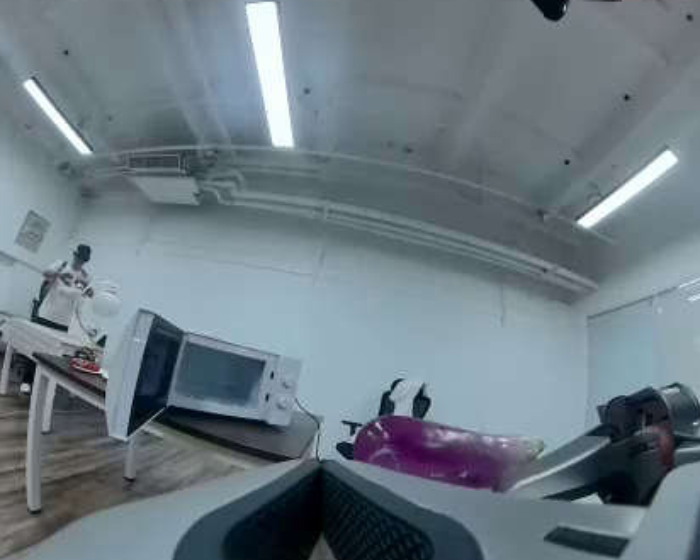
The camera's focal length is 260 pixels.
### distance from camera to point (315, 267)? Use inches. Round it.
about 122 in

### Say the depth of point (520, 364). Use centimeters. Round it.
about 288 cm

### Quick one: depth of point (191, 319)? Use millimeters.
about 2718 mm

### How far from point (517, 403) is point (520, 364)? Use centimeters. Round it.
about 50 cm

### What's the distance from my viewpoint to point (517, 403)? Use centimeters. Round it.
about 268 cm

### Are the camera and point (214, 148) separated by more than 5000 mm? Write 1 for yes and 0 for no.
0

